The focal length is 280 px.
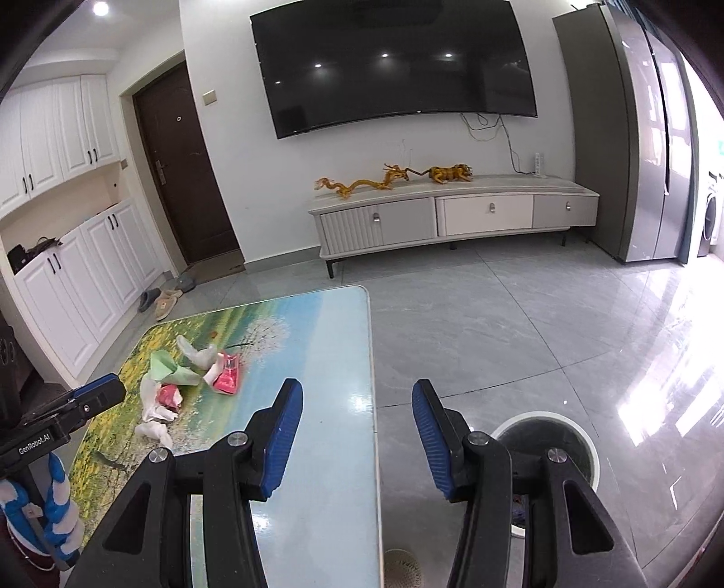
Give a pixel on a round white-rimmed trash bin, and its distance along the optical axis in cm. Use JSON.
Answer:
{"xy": [548, 441], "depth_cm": 43.1}

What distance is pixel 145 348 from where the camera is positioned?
518 millimetres

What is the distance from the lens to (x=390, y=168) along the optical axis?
1354 mm

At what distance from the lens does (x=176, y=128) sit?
1.658 m

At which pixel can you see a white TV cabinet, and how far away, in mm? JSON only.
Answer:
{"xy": [453, 217], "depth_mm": 1354}

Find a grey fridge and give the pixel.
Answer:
(643, 136)

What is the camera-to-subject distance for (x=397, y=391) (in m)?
0.870

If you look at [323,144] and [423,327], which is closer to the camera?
[423,327]

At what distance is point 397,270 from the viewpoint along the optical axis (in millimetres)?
1480

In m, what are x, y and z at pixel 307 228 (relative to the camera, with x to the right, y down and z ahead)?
(-0.315, -0.544, 1.677)

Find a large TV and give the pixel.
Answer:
(389, 64)

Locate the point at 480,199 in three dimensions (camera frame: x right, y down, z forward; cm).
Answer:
(65.1, -61.3, 128.0)

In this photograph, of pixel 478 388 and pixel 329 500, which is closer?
pixel 329 500

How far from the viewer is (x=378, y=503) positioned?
0.720 ft

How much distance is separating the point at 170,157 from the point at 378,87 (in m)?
1.967

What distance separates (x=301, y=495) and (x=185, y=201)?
2.723 meters

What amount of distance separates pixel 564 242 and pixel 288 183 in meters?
1.808

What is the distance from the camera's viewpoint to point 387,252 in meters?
1.676

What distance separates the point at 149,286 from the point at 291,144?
6.043ft

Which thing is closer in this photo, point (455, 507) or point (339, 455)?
point (339, 455)

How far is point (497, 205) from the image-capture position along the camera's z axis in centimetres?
129.4
